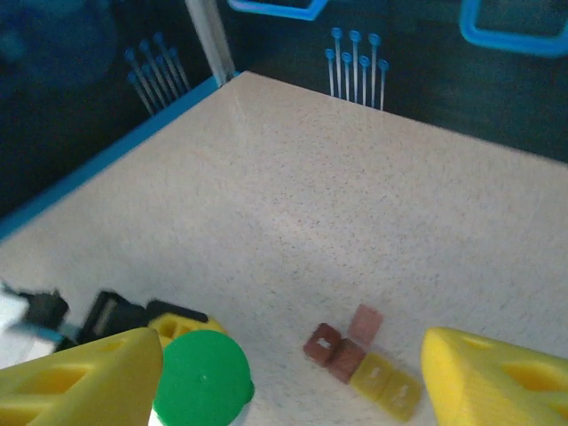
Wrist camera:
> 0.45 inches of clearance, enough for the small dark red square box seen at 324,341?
No
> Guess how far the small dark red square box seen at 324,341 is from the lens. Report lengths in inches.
~14.2 inches
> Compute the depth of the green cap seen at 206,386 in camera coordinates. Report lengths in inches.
~5.2 inches
